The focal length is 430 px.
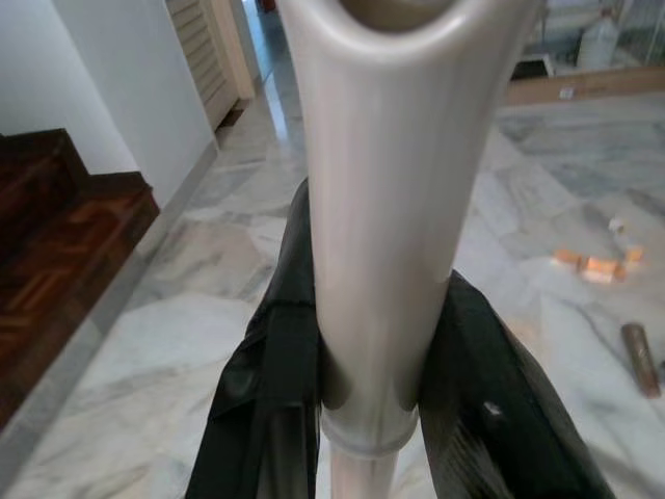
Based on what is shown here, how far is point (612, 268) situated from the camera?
1.035 meters

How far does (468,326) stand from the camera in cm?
7.1

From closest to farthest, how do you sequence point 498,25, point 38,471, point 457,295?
point 498,25 < point 457,295 < point 38,471

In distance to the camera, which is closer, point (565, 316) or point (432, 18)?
point (432, 18)

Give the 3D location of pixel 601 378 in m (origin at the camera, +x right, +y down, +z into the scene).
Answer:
(0.530, 0.259, 0.848)

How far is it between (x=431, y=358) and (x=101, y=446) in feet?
3.433

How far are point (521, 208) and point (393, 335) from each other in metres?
1.340

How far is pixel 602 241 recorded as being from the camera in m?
1.121

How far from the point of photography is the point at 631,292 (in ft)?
3.228

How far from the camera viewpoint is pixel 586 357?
883mm

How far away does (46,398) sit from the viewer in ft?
3.104

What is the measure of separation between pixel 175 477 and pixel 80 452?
9.23 inches

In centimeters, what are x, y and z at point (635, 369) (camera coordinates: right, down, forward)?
(59.5, 23.9, 84.4)

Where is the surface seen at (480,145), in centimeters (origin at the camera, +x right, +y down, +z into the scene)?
(2.3, -1.7, 6.8)

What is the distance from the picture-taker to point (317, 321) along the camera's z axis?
0.237 feet

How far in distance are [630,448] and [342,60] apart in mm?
953

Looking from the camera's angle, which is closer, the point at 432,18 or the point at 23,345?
the point at 432,18

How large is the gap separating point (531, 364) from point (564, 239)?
123.2 centimetres

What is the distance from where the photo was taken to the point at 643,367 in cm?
83.3

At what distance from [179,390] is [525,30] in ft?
3.449

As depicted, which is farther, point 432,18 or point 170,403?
point 170,403

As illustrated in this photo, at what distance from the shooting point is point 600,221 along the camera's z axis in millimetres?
1183

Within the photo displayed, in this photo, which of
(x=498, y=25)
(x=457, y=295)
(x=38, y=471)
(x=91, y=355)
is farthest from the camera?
(x=91, y=355)
